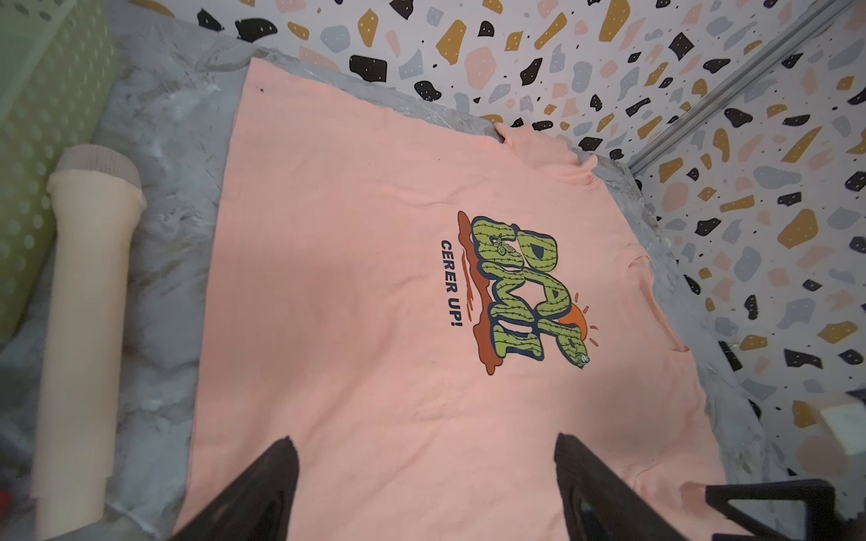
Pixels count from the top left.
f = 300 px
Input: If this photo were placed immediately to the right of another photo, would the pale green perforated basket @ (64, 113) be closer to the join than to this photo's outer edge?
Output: yes
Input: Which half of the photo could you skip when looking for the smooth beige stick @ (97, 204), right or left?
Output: right
